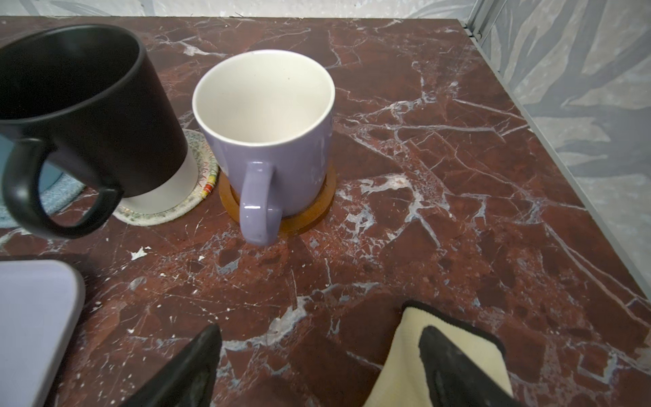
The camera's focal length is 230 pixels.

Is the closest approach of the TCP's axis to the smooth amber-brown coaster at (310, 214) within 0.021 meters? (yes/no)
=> yes
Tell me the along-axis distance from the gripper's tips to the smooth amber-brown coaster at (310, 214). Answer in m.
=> 0.110 meters
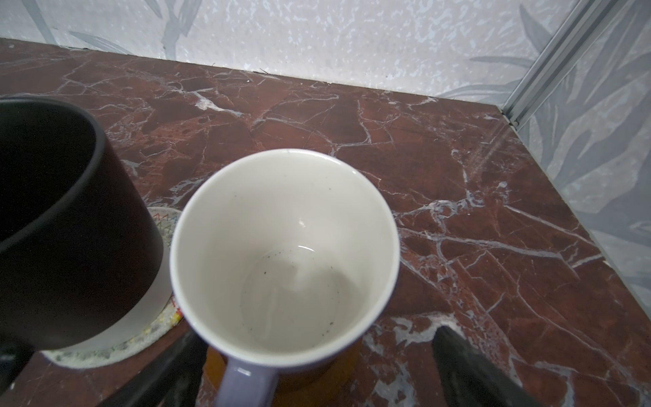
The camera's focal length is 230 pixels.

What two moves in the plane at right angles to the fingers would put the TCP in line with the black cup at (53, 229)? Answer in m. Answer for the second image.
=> left: 0.081 meters / up: 0.049 meters
